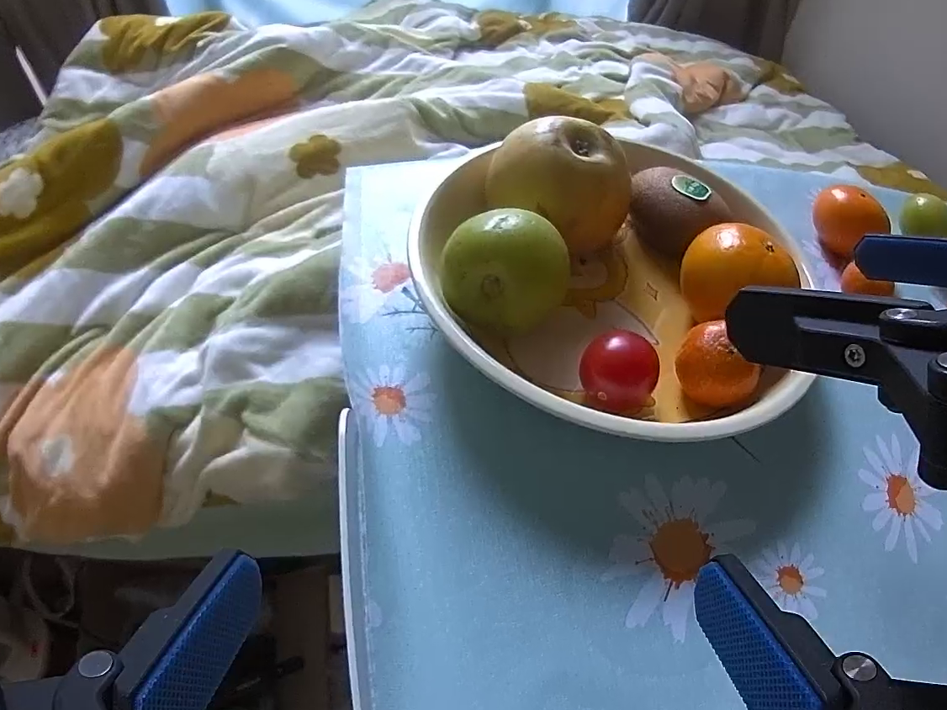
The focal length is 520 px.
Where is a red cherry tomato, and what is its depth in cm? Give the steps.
Location: (621, 364)
Opposite edges: (580, 359), (657, 382)
Size in pixels = √((657 - 580)² + (382 - 359)²) = 80 px
Real size ≈ 3.1 cm
Distance from the camera = focal length × real size / size in pixels = 520 × 3.1 / 80 = 20.1 cm
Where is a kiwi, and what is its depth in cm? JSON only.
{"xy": [673, 209], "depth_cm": 23.2}
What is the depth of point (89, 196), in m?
0.511
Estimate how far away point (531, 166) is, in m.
0.210
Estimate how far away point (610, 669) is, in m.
0.158
